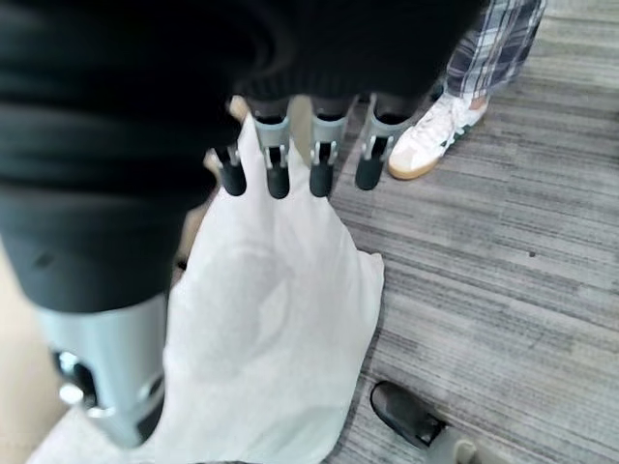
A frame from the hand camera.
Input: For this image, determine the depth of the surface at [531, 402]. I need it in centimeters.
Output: Maybe 47.9cm.
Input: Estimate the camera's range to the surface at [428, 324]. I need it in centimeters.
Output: The surface at [428, 324] sits about 55.4cm away.
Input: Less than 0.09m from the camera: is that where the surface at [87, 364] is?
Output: yes
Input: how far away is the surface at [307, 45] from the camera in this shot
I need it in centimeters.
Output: Approximately 5.9cm.
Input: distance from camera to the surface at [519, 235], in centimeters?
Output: About 57.3cm.
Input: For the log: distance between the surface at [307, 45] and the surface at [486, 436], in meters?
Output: About 0.613m, straight-line.
